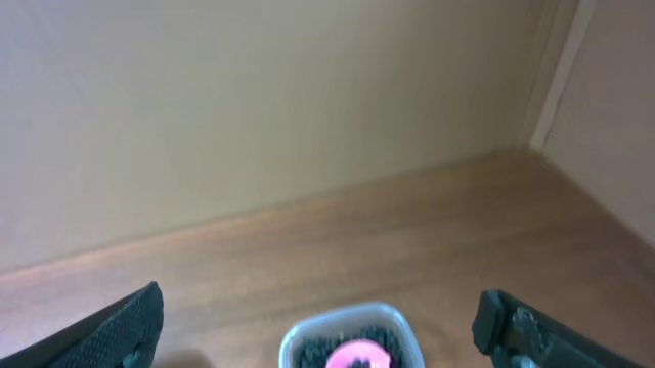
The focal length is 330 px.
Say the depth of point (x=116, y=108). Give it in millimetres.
493mm.
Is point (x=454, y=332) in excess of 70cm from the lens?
No.
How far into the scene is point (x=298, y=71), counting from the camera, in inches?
20.1in.
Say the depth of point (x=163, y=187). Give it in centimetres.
60.1cm.
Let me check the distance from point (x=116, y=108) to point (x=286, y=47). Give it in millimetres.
270mm.
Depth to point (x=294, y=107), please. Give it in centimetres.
54.9cm.
